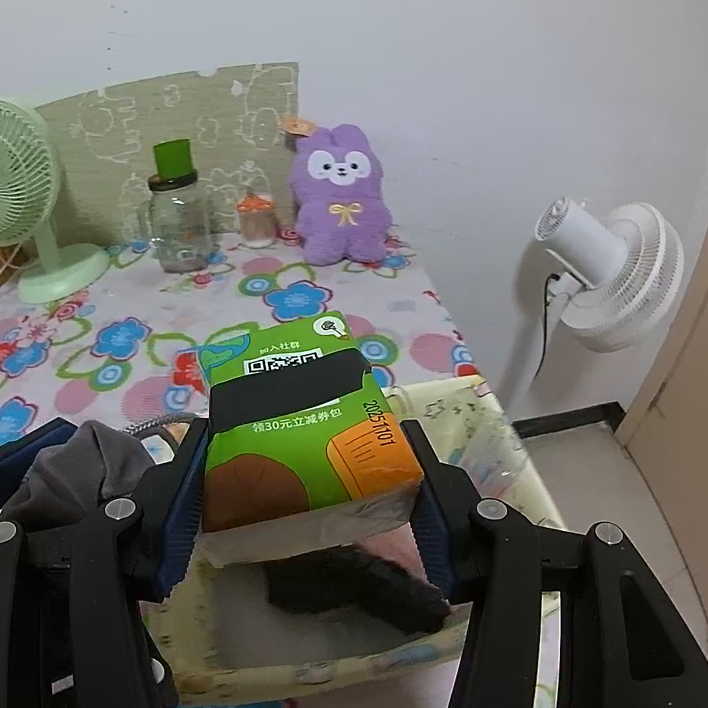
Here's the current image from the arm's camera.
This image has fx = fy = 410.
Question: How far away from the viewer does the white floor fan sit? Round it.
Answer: About 53 cm.

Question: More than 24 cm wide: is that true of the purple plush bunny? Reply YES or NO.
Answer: NO.

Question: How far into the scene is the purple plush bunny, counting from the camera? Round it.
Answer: About 55 cm.

